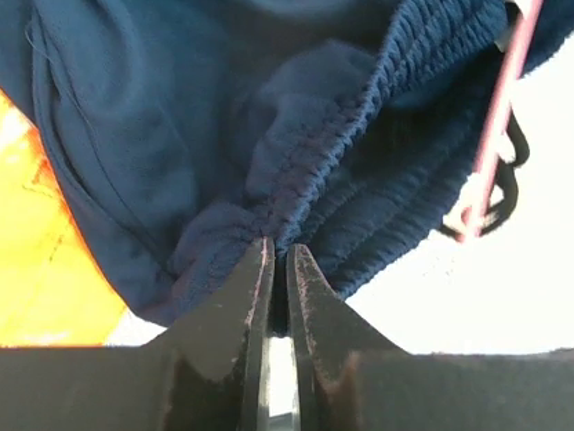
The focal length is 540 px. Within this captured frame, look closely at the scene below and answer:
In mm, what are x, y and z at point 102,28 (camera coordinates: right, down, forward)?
(-65, -66, 187)

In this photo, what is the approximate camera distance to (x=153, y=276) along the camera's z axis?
22.2 cm

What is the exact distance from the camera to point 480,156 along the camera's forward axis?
0.221 m

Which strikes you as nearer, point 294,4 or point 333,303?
point 333,303

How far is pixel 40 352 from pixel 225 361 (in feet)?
0.131

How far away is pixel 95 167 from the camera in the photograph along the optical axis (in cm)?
20.1

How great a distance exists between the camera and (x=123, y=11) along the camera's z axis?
7.30 inches

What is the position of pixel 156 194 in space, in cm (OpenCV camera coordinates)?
(-5.0, -0.8, 20.8)

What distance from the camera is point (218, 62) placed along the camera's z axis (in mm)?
212

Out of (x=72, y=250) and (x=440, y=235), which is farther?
(x=440, y=235)

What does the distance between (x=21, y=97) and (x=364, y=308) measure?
8.50 inches

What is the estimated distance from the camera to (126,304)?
0.229 meters

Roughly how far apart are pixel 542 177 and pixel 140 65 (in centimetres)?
27.6

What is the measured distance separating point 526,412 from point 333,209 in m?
0.166

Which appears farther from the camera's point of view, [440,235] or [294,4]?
[440,235]

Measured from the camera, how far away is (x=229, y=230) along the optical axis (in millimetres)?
204

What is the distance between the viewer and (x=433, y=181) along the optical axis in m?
0.222

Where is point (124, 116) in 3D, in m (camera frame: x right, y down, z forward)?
(-0.058, -0.036, 0.193)

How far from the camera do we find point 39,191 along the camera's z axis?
205 millimetres

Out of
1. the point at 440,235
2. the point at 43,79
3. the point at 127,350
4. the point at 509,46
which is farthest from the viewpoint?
the point at 440,235

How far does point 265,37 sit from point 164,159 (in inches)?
2.47

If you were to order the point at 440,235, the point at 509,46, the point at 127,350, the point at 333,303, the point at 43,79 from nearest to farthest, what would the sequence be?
the point at 127,350, the point at 333,303, the point at 43,79, the point at 509,46, the point at 440,235

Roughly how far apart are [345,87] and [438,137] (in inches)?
1.73
